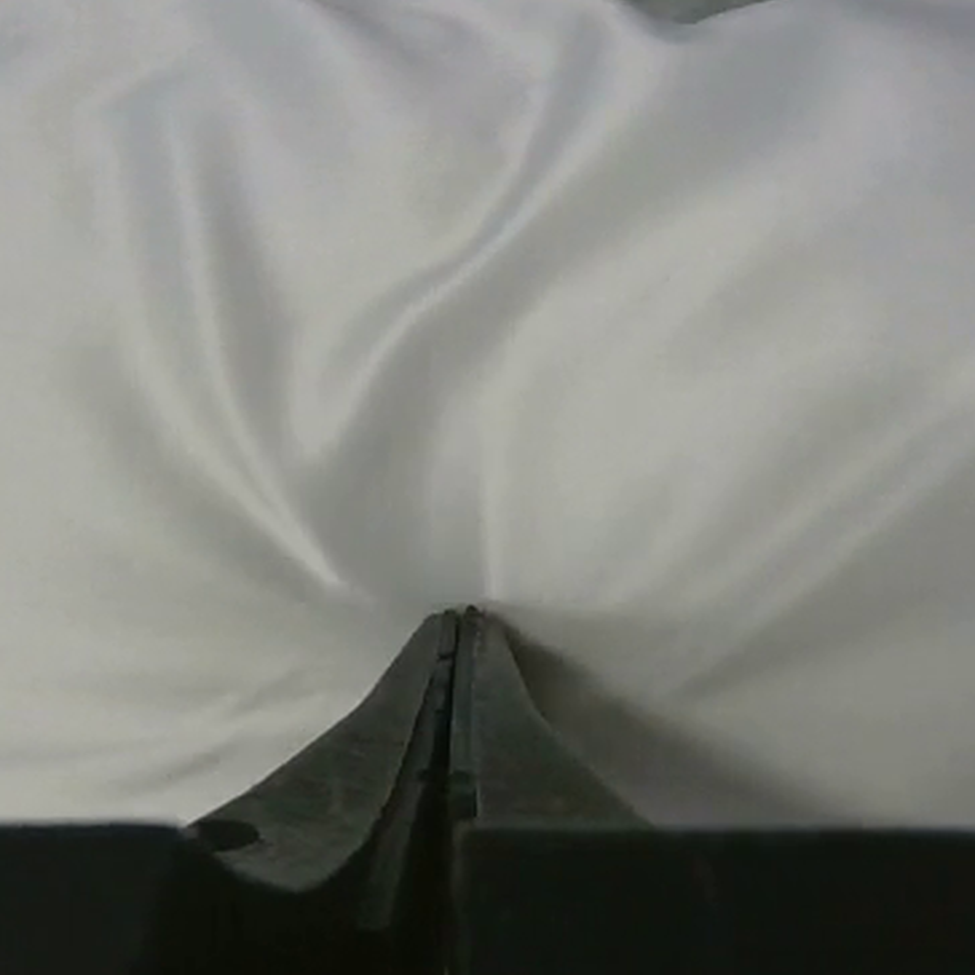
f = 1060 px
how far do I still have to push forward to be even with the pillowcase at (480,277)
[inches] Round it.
2
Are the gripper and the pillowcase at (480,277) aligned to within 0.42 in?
no
